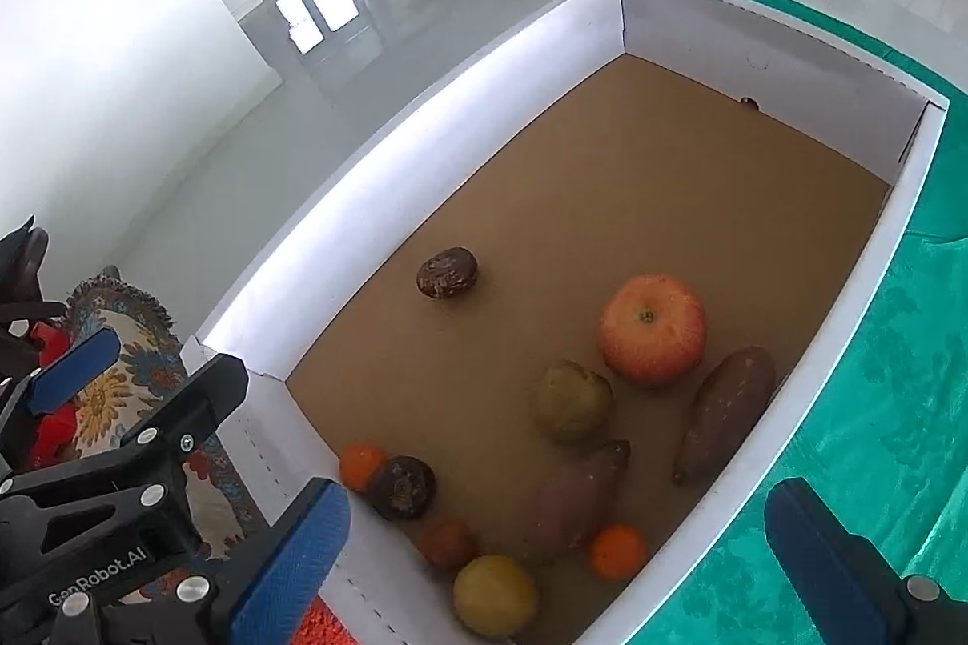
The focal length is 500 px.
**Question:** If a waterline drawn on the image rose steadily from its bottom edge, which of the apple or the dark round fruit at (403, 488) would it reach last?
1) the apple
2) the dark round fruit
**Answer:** 1)

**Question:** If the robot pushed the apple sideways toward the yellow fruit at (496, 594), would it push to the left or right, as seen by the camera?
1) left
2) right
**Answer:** 1)

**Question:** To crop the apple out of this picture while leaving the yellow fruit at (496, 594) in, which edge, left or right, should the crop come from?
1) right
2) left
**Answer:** 1)

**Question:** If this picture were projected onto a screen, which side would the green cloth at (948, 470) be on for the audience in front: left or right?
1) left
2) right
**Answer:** 2)

